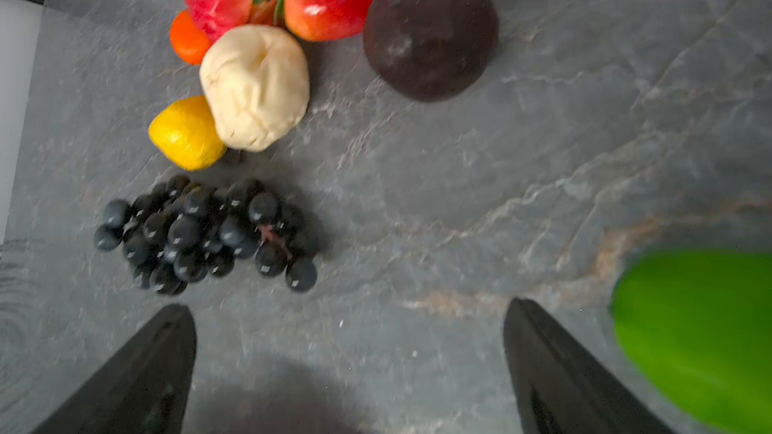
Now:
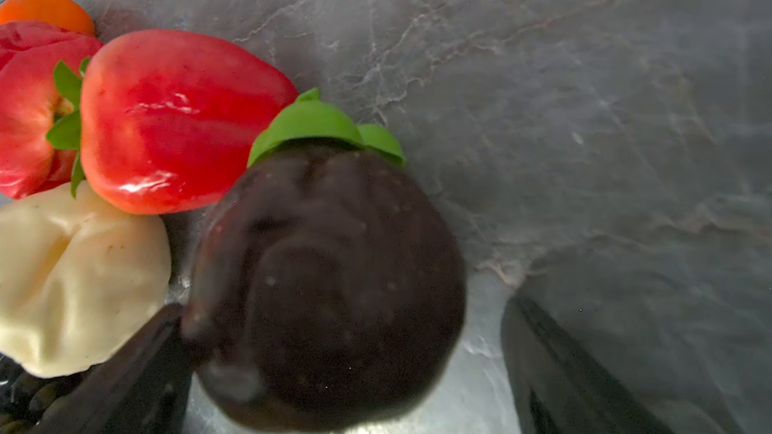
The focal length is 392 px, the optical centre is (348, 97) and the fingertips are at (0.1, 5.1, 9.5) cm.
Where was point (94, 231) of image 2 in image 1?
[283, 45]
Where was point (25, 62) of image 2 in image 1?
out of view
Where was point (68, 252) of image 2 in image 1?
[270, 53]
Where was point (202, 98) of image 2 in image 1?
out of view
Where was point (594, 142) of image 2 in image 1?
out of view
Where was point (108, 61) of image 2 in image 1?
out of view
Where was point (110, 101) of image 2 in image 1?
out of view
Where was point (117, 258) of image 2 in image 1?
[293, 64]
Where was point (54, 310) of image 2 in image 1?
[266, 78]
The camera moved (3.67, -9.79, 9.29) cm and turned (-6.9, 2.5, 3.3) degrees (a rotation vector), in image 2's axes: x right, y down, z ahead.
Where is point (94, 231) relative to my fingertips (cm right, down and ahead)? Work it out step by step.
Match in image 1: (283, 45)
Lens distortion: small
With the camera's turn undone = (283, 45) rotated by (6.9, -2.5, -3.3) degrees = (259, 0)
Shift in y = 0 − 231 = -231 px
Pixels from centre = 0 − 97 = -97 px
Depth = (focal length × move down − pixels from centre × move ahead) ÷ shift = (392 × (-9.79) − (-97) × 9.29) ÷ (-231) = (-3837.68 − (-901.13)) ÷ (-231) = -2936.55 ÷ (-231) = 12.7 cm
Right of the camera ≈ -8.2 cm
Down from the camera ≈ 4.0 cm
Offset = (right, down, depth) − fingertips = (-8.2, 4.0, 12.7) − (0.1, 5.1, 9.5) = (-8.3, -1.1, 3.2) cm
If I closed now, would that point be between the fingertips? no
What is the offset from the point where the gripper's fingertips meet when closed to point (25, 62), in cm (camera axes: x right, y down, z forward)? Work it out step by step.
Match in image 1: out of view, so can't triangulate
Depth ≈ 14.8 cm
Right of the camera = (x − centre x) × depth ÷ focal length = (25 − 348) × 14.8 ÷ 392 = -12.2 cm
Down from the camera = (y − centre y) × depth ÷ focal length = (62 − 97) × 14.8 ÷ 392 = -1.3 cm
Offset = (right, down, depth) − fingertips = (-12.2, -1.3, 14.8) − (0.1, 5.1, 9.5) = (-12.3, -6.4, 5.3) cm
If I closed now, would that point be between the fingertips? no
